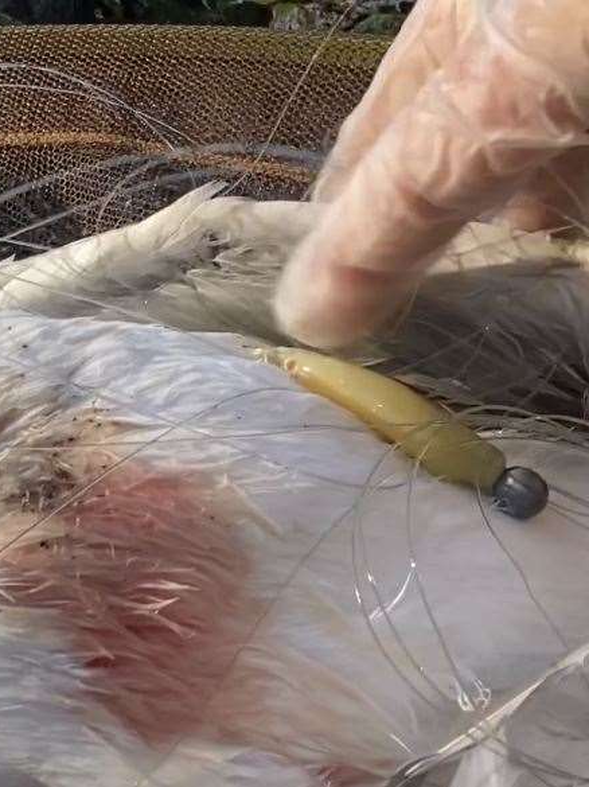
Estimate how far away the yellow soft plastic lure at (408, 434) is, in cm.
36.4
